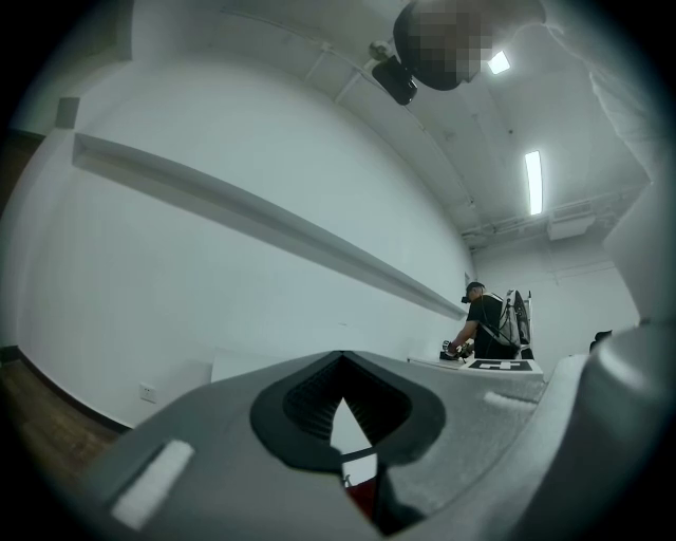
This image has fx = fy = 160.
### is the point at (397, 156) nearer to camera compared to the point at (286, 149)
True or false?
False.

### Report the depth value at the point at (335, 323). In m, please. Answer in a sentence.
Along the camera's viewing axis, the point at (335, 323) is 0.98 m out.

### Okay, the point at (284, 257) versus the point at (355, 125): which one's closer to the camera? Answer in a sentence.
Comparing how far the point at (284, 257) and the point at (355, 125) are from the camera, the nearer is the point at (284, 257).

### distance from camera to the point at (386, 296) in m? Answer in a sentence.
The point at (386, 296) is at a depth of 1.30 m.

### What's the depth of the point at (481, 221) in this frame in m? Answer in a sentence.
The range from the camera to the point at (481, 221) is 2.50 m.

